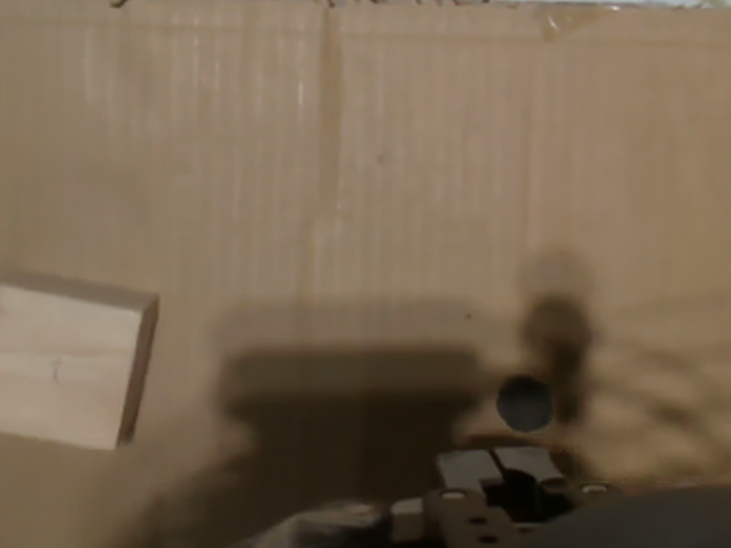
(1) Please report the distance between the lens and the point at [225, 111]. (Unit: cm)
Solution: 33.8
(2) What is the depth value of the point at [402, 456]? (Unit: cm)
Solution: 35.1
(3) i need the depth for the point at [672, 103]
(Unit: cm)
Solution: 35.4
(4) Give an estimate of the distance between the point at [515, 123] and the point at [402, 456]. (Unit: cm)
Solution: 13.7
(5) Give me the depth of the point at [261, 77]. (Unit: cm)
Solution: 33.9
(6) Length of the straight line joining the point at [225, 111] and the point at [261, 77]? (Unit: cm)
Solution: 1.9
